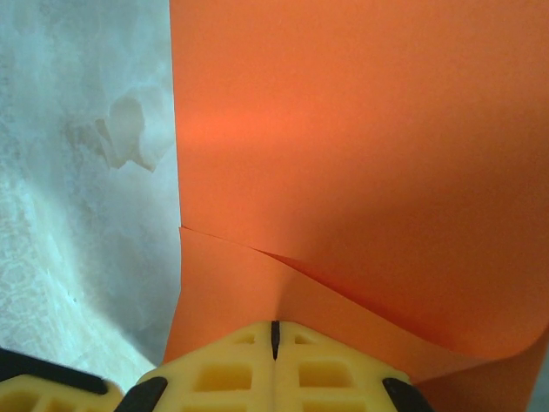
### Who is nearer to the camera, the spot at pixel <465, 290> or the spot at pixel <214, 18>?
spot at pixel <465, 290>

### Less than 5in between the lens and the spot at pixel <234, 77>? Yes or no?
yes

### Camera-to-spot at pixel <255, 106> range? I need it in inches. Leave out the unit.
3.5

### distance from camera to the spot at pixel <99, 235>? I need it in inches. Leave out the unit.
6.5

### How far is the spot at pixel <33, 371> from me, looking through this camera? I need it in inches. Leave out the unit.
4.2

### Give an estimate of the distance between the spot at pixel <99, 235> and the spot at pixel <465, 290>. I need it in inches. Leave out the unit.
6.2

